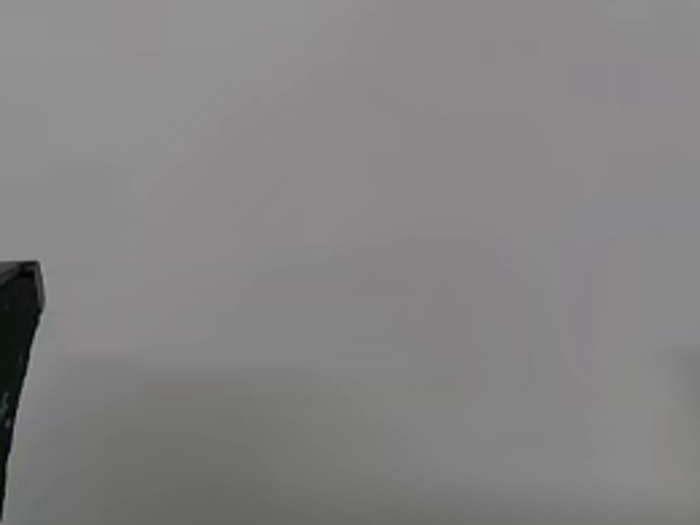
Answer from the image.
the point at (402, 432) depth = 121 millimeters
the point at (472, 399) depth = 124 millimeters
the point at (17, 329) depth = 93 millimeters
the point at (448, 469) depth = 118 millimeters
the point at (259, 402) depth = 122 millimeters
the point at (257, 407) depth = 121 millimeters
